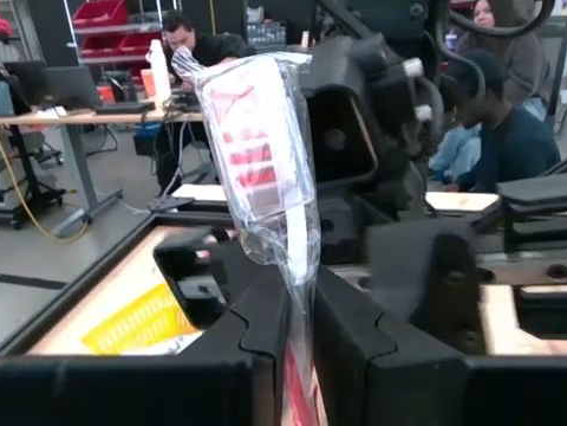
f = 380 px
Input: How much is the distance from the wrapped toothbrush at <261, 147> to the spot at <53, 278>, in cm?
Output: About 230.8 centimetres.
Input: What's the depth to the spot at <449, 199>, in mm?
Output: I'd estimate 666 millimetres.
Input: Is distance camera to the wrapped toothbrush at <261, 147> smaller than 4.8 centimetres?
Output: Nope
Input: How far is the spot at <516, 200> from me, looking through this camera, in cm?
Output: It's about 13.0 centimetres away.
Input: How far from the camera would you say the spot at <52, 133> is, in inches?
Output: 129.5 inches, roughly.
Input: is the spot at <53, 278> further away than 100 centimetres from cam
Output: Yep
